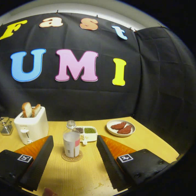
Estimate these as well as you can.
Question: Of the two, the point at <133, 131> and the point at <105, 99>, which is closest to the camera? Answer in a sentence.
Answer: In the depth comparison of the point at <133, 131> and the point at <105, 99>, the closer one is the point at <133, 131>.

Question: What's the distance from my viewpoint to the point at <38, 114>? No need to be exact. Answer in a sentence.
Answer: The point at <38, 114> has a depth from the camera of 13 inches.

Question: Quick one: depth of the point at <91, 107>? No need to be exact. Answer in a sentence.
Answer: The scene depth at the point at <91, 107> is 29 inches.

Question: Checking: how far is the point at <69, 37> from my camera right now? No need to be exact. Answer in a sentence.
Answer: The z-distance from the camera to the point at <69, 37> is 22 inches.

